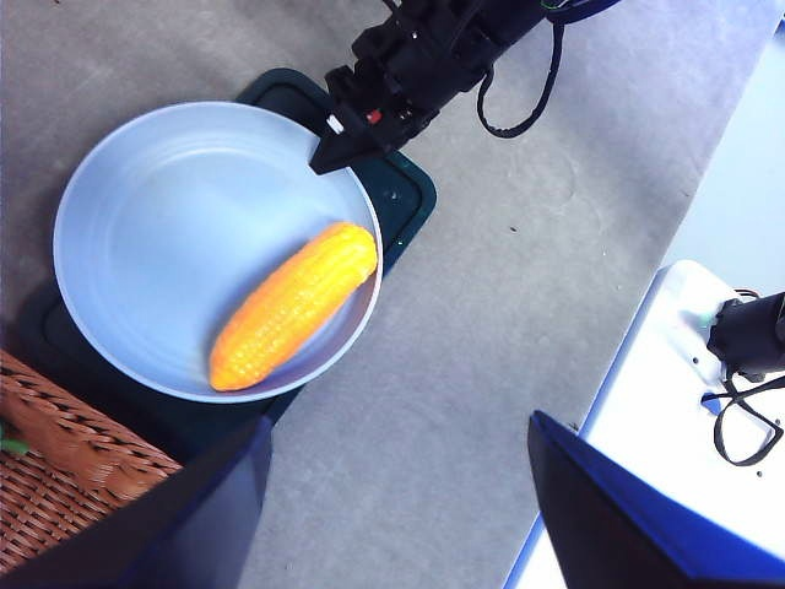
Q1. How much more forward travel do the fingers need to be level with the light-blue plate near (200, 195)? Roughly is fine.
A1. 287 millimetres

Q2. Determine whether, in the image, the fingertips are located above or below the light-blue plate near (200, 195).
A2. below

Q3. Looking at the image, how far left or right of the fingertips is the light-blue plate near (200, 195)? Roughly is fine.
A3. 142 millimetres to the left

